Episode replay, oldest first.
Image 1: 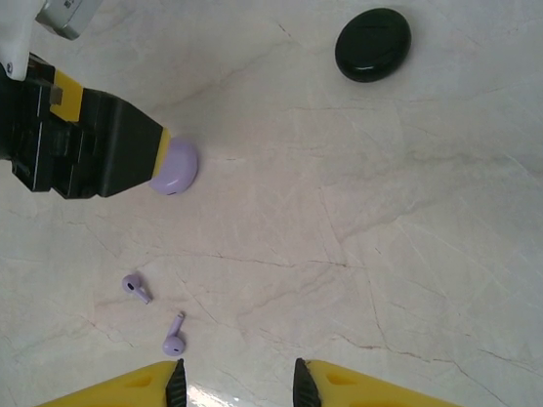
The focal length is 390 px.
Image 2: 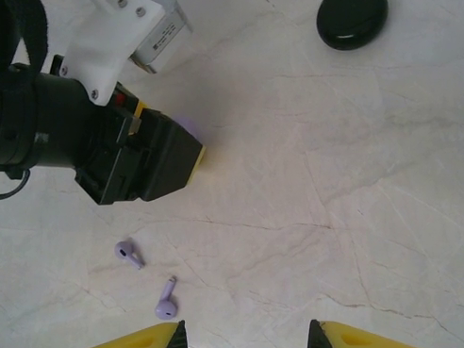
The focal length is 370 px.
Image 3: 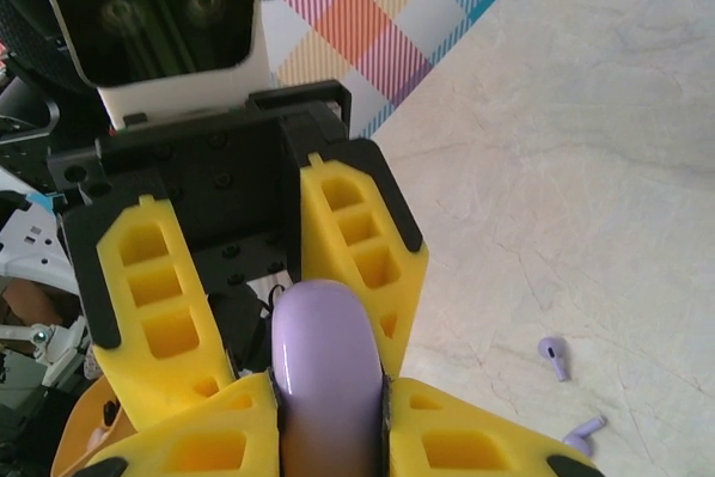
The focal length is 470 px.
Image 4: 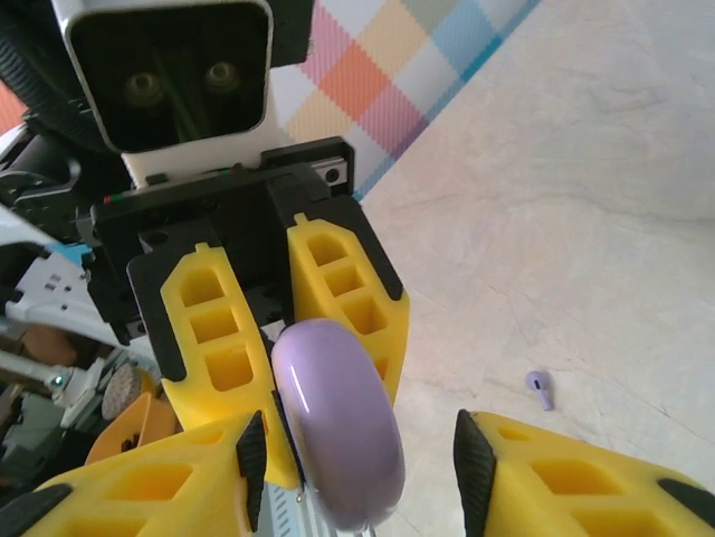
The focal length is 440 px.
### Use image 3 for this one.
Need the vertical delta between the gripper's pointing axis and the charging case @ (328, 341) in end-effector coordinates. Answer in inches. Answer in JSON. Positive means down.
{"down_in": -0.7}

